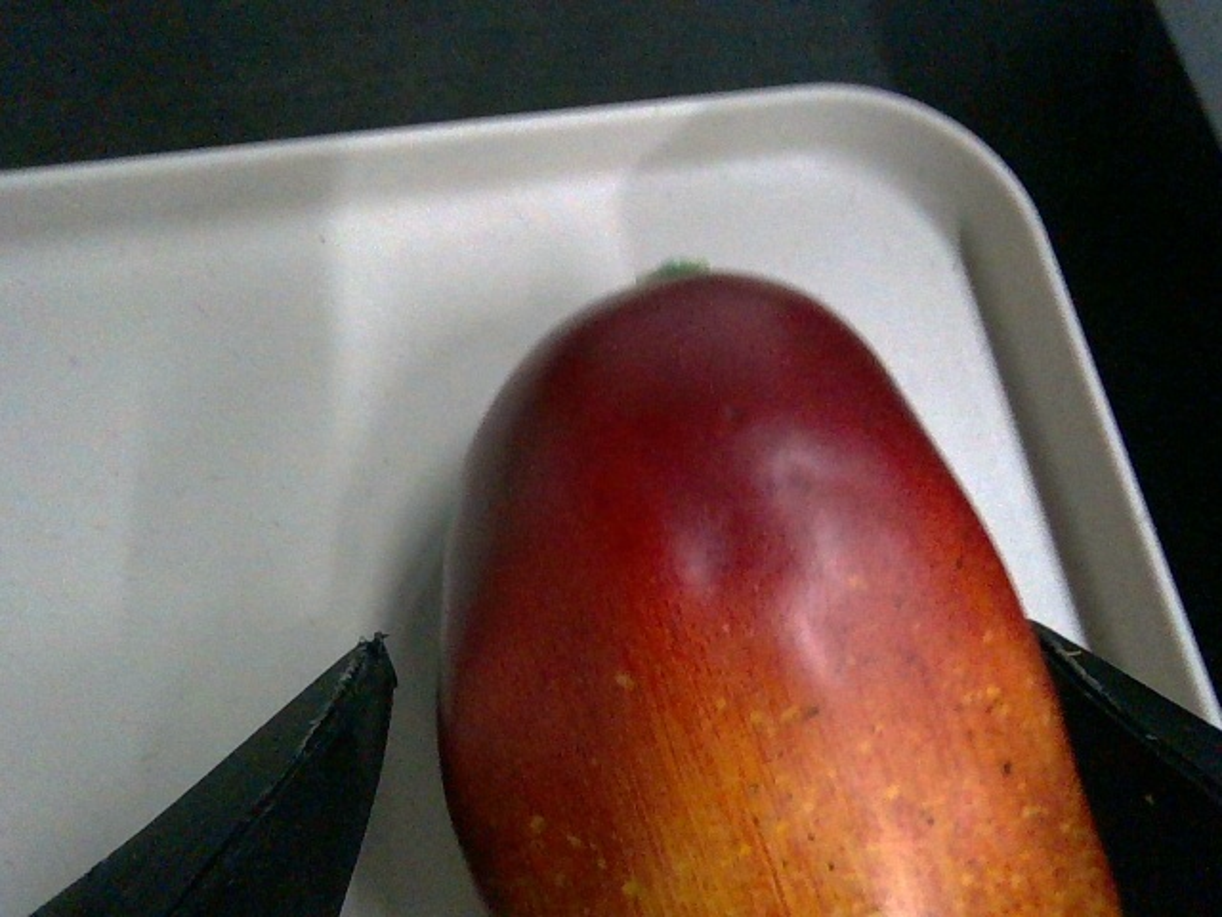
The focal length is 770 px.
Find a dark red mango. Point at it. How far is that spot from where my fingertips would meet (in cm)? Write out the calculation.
Where the fingertips would meet: pixel (697, 647), depth ≈ 10.0 cm
Dark red mango: pixel (764, 633), depth ≈ 6.5 cm
Ahead = object depth - fingertip depth = 6.5 - 10.0 = -3.5 cm
Right of the fingertips ≈ 0.3 cm
Down from the fingertips ≈ -0.9 cm
Distance = √(ahead² + right² + down²) = √((-3.5)² + 0.3² + (-0.9)²) = 3.6 cm
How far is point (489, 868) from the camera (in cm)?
7.3
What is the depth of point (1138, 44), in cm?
13.2
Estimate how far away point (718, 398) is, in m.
0.074
